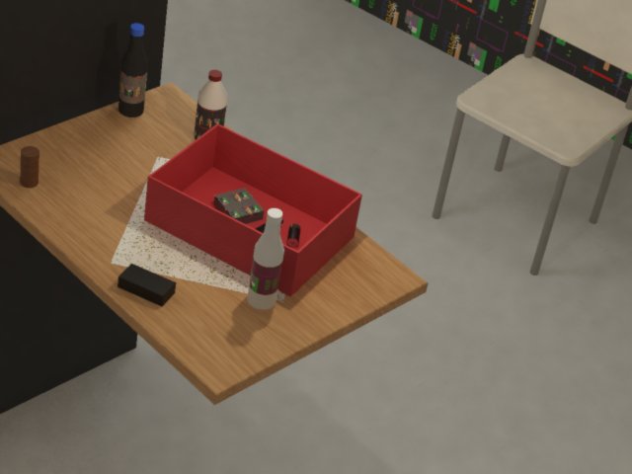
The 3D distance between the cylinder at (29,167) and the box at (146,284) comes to 0.4 m.
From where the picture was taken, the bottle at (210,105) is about 3.5 m away.
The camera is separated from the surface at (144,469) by 4.1 m.
